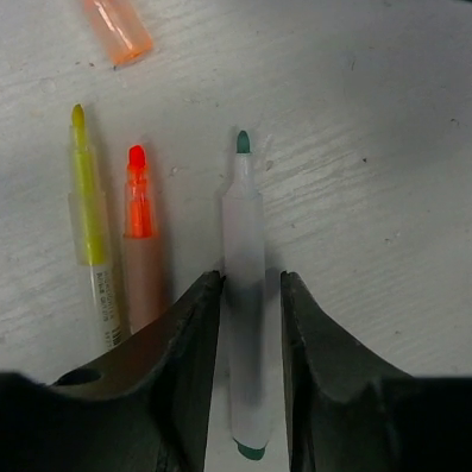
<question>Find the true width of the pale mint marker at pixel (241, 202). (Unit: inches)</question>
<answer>0.5</answer>
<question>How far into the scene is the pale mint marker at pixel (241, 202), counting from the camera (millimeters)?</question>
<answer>143</answer>
